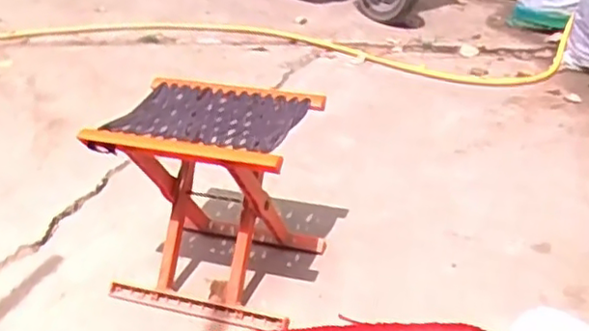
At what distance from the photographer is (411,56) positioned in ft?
7.897

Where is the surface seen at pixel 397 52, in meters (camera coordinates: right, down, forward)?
(0.392, -0.430, 2.451)

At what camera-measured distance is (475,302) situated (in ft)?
3.900

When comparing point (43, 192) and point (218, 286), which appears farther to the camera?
point (43, 192)

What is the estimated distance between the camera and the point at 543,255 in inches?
49.59

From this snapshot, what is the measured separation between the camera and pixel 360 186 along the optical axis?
1.618 m

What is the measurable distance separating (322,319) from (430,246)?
303 mm

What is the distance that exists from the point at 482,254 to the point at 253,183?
1.652ft

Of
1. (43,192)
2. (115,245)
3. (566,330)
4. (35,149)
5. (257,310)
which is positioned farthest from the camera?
(35,149)

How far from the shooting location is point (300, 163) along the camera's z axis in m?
1.646

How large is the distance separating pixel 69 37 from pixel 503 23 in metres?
1.777

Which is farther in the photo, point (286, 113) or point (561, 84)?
point (561, 84)

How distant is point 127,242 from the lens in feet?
4.356

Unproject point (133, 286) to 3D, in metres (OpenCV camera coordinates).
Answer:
(-0.292, 0.219, 1.173)

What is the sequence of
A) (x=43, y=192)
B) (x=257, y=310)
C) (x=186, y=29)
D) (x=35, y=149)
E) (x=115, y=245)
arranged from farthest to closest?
(x=186, y=29) → (x=35, y=149) → (x=43, y=192) → (x=115, y=245) → (x=257, y=310)

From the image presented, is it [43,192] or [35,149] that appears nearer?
[43,192]

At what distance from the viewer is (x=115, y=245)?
4.334 feet

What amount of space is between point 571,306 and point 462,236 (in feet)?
0.827

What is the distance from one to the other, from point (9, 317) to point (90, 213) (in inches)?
13.32

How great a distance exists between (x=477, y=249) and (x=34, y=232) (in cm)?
90.6

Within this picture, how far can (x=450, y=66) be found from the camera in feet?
7.389

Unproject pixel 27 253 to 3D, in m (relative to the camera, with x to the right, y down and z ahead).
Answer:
(-0.533, 0.176, 1.291)

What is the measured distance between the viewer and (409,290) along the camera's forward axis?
1.199m
